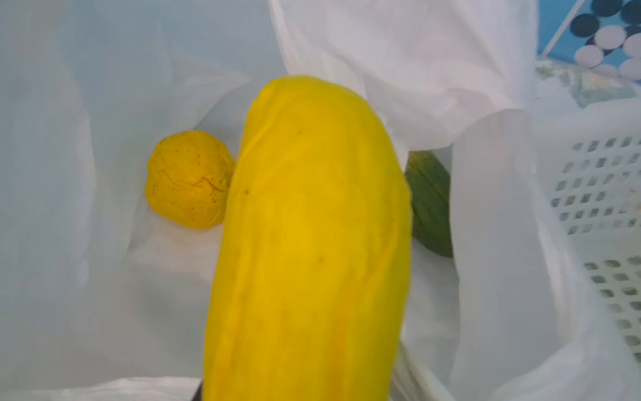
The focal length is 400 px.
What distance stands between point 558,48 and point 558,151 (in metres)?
0.27

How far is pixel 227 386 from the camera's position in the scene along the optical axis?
6.3 centimetres

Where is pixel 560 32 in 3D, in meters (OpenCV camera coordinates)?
(0.256, -0.172, 0.449)

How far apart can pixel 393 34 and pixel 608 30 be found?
397 millimetres

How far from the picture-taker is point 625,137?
0.868 feet

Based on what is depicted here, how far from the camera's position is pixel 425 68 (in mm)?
153

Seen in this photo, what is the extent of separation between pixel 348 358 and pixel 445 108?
0.12m

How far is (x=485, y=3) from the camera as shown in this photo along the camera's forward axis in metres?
0.14

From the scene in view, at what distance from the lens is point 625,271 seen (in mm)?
316

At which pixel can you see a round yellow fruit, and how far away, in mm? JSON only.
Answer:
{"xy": [190, 178], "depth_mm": 286}

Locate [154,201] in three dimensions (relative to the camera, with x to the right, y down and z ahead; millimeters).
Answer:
(-129, 1, 301)

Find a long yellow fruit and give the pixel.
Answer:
(301, 297)

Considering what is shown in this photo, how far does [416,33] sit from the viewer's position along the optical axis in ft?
0.48

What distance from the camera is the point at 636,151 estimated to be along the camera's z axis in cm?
27.5

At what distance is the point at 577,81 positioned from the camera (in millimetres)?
419
